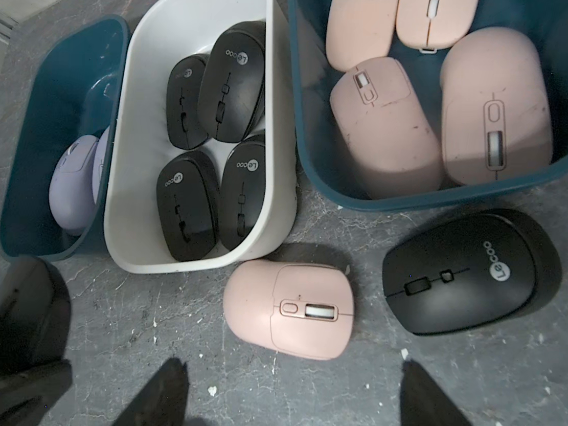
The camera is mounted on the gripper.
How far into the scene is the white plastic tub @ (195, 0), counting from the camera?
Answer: 31.5 centimeters
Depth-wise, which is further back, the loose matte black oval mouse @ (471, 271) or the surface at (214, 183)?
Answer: The surface at (214, 183)
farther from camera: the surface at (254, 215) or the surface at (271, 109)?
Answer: The surface at (254, 215)
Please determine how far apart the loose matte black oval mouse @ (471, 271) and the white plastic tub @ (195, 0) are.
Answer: 31.5 centimeters
